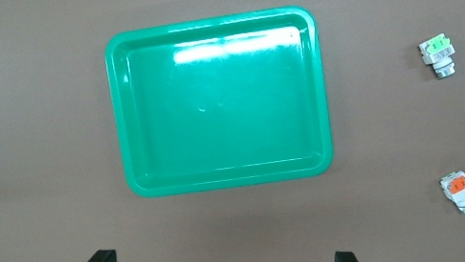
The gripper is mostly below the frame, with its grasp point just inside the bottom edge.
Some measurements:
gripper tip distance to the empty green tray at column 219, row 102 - 444mm
